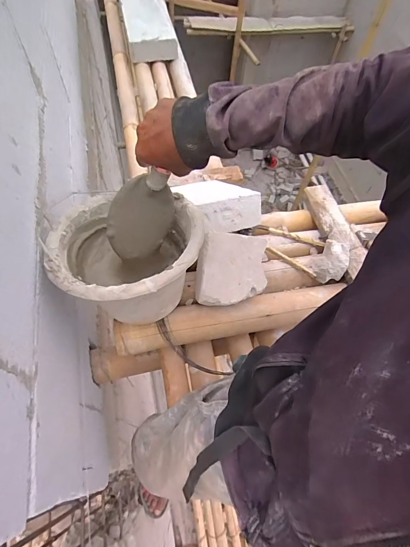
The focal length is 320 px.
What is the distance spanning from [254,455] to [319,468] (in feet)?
0.50

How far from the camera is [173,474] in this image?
0.59 metres

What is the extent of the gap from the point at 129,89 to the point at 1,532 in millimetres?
1175

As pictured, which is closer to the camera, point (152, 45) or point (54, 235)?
point (54, 235)

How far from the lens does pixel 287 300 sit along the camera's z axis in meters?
0.65

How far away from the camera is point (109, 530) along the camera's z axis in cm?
78.3

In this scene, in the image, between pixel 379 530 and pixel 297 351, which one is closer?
pixel 379 530

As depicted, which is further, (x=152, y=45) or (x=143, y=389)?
(x=143, y=389)

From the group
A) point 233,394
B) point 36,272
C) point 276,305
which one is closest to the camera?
point 233,394

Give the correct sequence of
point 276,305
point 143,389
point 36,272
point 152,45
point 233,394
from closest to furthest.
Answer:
point 233,394 < point 36,272 < point 276,305 < point 152,45 < point 143,389

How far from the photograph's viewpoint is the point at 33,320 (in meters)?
0.44

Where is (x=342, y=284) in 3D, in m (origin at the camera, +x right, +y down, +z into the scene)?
(0.298, 0.024, 0.689)

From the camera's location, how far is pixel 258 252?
609 mm

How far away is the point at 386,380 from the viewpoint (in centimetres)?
18.4

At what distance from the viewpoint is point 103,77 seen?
2301 millimetres

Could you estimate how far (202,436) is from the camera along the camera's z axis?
0.50 metres

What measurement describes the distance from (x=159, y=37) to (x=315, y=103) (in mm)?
1149

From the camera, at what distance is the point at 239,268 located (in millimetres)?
597

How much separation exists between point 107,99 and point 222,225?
225.0cm

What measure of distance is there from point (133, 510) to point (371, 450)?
940 mm

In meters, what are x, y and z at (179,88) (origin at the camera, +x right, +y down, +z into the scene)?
(-0.100, -0.716, 1.224)

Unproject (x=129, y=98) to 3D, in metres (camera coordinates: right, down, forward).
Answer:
(-0.256, -0.592, 1.068)

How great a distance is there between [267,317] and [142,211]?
31.8 centimetres
